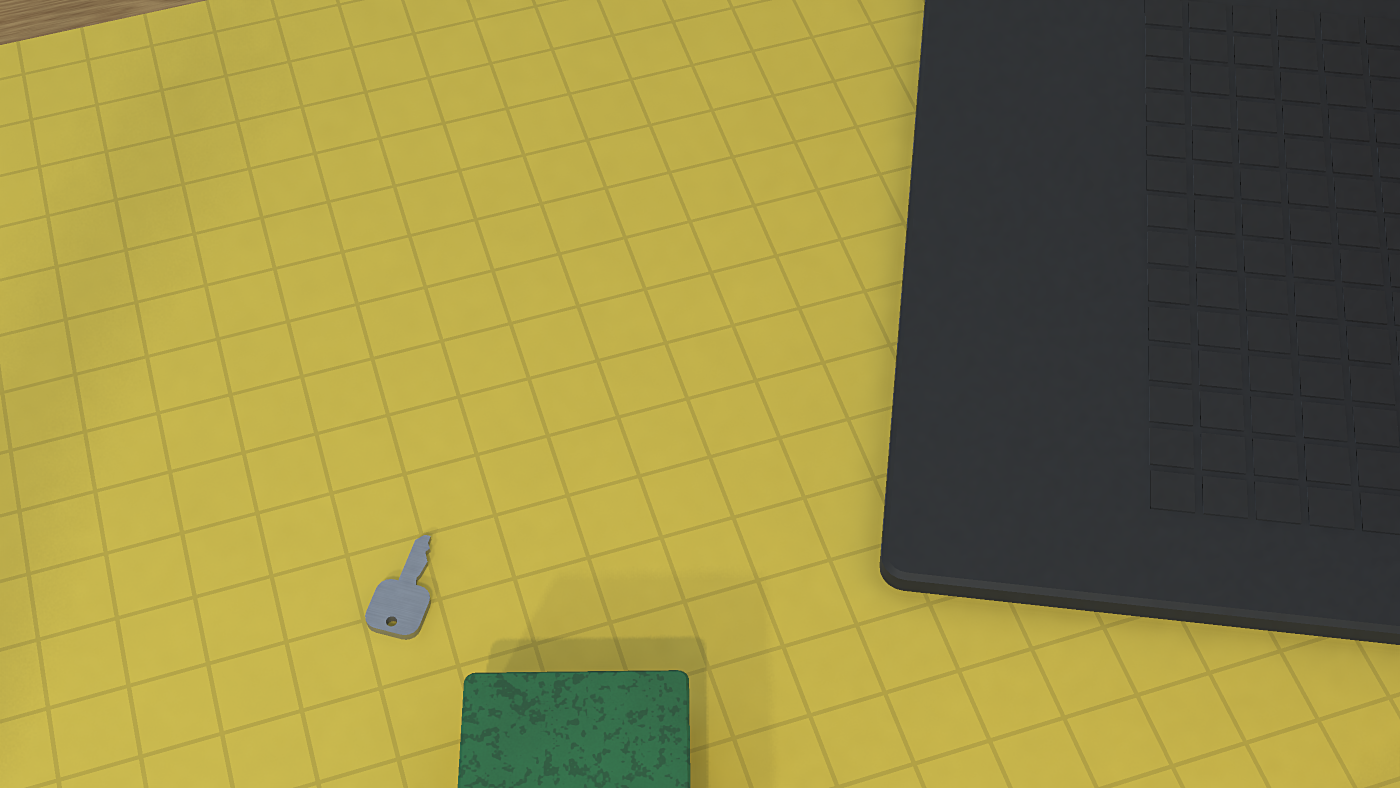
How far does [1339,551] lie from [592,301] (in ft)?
0.977

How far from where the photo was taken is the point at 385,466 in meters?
0.721

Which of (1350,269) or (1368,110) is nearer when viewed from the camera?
(1350,269)

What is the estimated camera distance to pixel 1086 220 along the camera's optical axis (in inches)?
30.47

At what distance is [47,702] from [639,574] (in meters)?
0.211

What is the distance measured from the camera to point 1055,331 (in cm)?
74.3

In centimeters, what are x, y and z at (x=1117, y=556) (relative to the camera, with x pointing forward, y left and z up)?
(68.7, -14.9, -5.8)

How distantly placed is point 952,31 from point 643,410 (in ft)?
0.759

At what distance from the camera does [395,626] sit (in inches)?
26.73

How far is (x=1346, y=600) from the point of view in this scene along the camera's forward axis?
677 millimetres

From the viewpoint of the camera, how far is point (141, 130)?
32.10 inches

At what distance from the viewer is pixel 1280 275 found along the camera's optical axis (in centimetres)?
75.8

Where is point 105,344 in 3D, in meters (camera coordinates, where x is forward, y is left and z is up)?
(0.752, 0.233, 0.019)

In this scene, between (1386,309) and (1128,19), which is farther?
(1128,19)

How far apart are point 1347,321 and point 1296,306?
0.79 inches

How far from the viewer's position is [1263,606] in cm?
67.6

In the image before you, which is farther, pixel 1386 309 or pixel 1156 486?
pixel 1386 309
